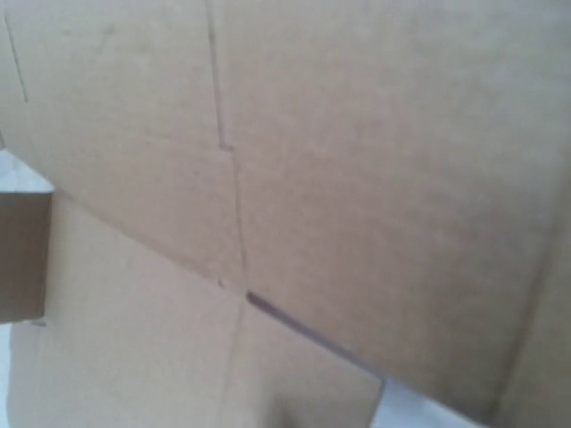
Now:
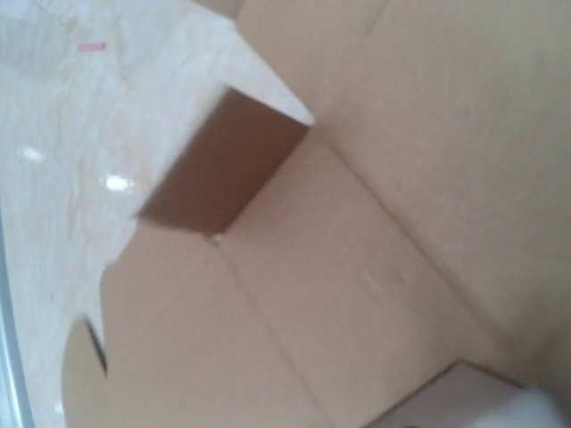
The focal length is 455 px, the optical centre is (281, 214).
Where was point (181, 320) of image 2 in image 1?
[50, 406]
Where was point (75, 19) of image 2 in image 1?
out of view
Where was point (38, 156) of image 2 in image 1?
out of view
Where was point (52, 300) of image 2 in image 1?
out of view
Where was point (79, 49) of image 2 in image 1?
out of view
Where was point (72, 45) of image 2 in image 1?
out of view
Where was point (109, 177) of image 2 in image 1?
out of view
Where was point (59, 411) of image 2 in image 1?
out of view
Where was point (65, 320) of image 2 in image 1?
out of view
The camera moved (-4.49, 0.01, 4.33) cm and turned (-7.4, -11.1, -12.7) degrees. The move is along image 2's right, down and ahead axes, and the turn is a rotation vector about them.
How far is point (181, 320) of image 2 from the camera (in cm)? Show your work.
In image 1: (50, 406)
Lens distortion: too large to triangulate
Depth ≈ 18.2 cm
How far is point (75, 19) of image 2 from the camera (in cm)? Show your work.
In image 1: out of view, so can't triangulate
Depth ≈ 27.8 cm
